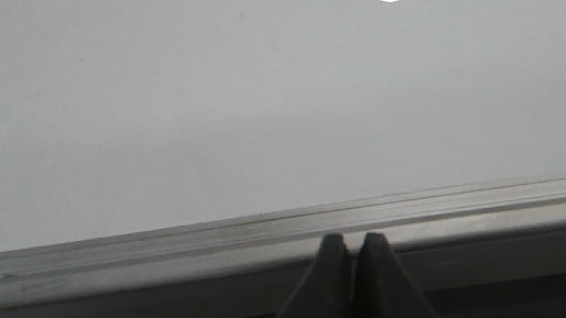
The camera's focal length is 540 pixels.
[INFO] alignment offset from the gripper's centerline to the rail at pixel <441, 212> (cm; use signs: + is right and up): [+3, -3]
